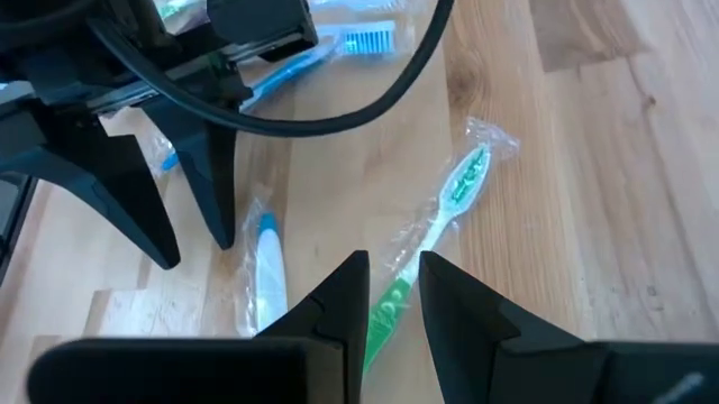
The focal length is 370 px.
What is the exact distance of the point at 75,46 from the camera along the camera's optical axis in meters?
0.136

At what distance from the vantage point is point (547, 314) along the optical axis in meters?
0.134

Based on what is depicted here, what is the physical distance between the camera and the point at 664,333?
12.0cm

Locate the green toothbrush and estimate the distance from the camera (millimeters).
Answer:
[437, 230], 159 millimeters

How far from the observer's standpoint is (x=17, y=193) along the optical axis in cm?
29.2

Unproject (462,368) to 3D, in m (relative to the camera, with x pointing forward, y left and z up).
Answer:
(0.072, -0.020, -0.033)

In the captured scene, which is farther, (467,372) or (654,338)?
(654,338)

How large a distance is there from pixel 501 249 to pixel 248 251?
124mm

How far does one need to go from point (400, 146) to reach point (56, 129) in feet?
0.500

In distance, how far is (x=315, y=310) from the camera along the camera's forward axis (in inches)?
2.68

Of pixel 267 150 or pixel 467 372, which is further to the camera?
pixel 267 150

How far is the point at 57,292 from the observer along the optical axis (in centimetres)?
23.5

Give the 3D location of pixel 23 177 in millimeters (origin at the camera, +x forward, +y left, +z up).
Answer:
(297, 278, 21)

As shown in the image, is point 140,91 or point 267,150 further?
point 267,150

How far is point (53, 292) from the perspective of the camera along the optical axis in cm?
23.7

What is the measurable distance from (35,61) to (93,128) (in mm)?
43

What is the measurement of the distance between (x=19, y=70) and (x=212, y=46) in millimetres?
70

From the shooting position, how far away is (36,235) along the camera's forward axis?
0.868 feet
